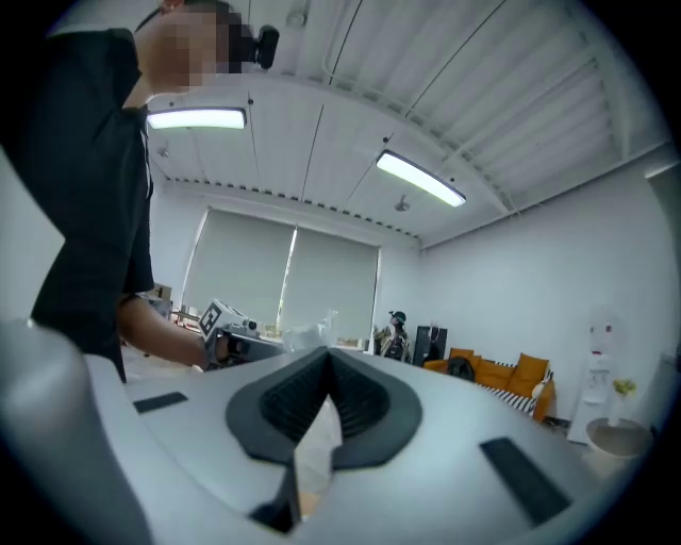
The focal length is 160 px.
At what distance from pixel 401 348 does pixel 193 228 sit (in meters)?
4.040

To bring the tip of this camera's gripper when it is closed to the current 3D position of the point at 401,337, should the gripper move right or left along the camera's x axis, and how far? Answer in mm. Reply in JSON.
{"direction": "right", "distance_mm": 1027}

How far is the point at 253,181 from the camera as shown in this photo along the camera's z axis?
2.245 m

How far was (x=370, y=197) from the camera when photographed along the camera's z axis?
2370 millimetres

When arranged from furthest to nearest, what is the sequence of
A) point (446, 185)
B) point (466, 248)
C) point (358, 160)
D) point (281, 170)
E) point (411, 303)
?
1. point (411, 303)
2. point (466, 248)
3. point (281, 170)
4. point (358, 160)
5. point (446, 185)

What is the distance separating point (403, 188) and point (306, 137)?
4.758 ft

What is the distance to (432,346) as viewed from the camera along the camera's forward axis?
2388 millimetres

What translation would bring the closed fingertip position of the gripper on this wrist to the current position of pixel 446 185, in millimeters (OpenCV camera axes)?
(1203, -970, 1289)

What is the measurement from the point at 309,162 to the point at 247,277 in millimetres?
2037

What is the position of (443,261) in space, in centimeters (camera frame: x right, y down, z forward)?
(218.0, -19.7, 286.6)

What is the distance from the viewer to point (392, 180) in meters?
1.935

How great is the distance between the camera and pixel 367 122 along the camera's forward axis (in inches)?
48.03

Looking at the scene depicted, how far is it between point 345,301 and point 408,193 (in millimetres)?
2124

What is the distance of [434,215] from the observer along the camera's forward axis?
246.1 centimetres

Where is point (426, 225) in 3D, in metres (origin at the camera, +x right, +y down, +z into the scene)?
(1.784, -0.900, 2.823)

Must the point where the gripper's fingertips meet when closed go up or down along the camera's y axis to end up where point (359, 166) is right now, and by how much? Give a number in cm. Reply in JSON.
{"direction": "up", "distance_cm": 137.6}

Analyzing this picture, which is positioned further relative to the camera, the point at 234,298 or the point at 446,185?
the point at 234,298

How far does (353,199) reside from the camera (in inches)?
98.23

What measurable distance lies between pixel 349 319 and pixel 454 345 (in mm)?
1950

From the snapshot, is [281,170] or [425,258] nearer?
[281,170]

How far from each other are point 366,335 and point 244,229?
3.068m

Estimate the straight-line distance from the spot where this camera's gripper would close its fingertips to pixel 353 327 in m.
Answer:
3.046

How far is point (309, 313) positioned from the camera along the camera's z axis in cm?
275.5

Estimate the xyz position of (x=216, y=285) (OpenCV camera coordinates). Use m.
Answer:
(-2.009, 0.250, 2.358)

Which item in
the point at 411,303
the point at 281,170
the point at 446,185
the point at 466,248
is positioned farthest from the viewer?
the point at 411,303

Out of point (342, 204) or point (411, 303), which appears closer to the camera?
point (342, 204)

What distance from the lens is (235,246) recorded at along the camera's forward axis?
2550mm
